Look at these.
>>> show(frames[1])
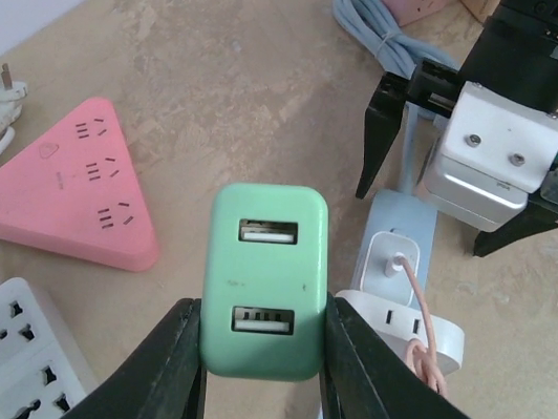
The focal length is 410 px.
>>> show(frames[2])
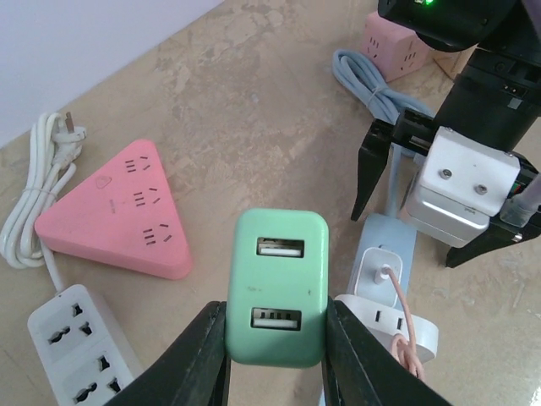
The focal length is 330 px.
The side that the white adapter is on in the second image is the left.
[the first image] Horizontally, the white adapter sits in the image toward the left.
